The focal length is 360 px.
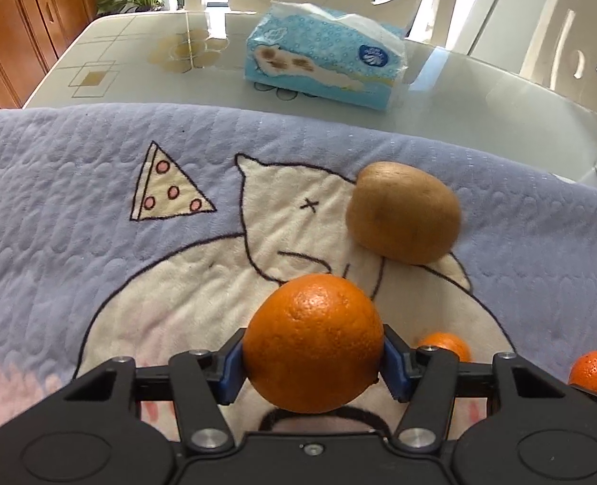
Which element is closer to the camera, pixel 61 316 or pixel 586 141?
pixel 61 316

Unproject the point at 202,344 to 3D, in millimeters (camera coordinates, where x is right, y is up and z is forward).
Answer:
(-51, -53, 176)

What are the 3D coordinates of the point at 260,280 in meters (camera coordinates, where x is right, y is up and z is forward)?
(-0.021, -0.021, 0.195)

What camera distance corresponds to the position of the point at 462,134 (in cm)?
30.0

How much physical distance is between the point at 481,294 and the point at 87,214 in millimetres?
257

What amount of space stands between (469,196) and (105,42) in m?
0.417

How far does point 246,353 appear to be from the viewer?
11.8cm

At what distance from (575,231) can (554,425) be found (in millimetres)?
259

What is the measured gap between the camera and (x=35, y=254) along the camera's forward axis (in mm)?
183

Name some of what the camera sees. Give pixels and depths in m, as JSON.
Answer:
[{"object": "blanket", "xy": [73, 212], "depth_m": 0.197}, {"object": "big orange", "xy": [314, 345], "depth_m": 0.110}]

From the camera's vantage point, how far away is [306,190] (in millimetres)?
219

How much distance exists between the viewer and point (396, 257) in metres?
0.197

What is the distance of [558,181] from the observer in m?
0.245

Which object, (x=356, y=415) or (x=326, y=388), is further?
(x=356, y=415)

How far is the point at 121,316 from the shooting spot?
0.578 ft

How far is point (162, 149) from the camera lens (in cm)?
21.8

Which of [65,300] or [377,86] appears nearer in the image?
[65,300]

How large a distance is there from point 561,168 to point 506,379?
0.348 m
